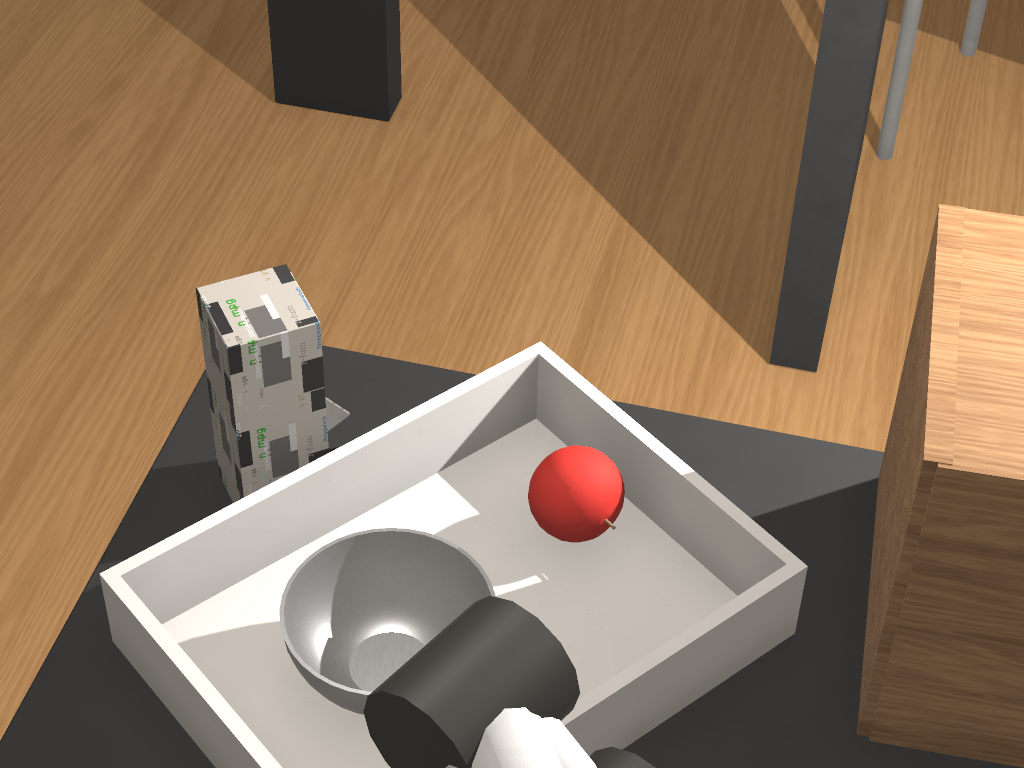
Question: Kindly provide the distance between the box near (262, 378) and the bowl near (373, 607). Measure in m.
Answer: Estimated: 0.19 metres.

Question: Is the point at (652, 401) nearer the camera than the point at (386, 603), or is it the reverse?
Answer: The point at (386, 603) is nearer.

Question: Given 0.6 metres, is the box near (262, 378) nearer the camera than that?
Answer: nope

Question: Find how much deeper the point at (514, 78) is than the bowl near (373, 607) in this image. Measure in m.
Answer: Estimated 2.02 metres.

